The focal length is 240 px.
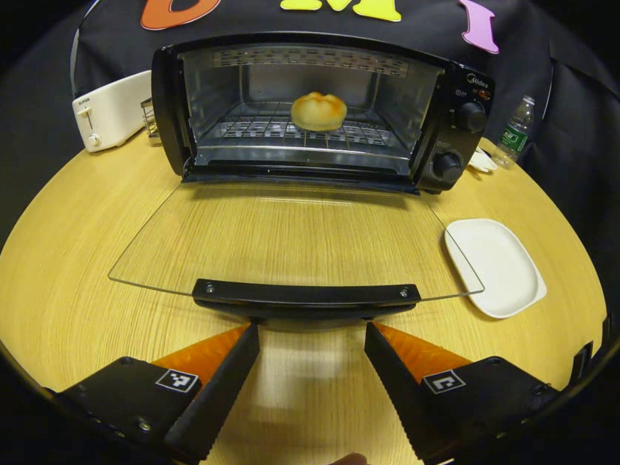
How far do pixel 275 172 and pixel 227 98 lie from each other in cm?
18.7

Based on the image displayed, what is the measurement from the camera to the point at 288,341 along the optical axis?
0.151m

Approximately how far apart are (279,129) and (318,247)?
19.3cm

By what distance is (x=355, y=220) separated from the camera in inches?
9.23

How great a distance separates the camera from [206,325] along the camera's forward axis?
152 mm

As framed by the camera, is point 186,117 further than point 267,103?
No

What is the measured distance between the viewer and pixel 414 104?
0.198 metres

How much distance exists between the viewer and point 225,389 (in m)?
0.079

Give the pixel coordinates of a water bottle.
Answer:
(516, 131)

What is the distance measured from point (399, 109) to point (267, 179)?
0.615 ft

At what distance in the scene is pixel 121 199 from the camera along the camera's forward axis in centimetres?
23.5

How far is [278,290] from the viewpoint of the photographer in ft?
0.425

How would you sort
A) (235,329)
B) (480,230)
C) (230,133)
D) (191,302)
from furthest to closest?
(230,133), (480,230), (191,302), (235,329)

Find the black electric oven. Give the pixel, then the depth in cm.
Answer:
[466,137], 18.4 cm

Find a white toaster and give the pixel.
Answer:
(109, 109)

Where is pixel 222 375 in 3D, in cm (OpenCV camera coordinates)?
(-3.9, 7.3, 8.2)

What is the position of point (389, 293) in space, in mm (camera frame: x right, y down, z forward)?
(47, 41, 130)

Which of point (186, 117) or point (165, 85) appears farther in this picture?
point (186, 117)

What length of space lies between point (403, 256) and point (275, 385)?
0.541 feet

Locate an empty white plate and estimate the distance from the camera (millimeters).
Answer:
[496, 266], 196 millimeters

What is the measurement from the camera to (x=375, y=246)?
21.3cm
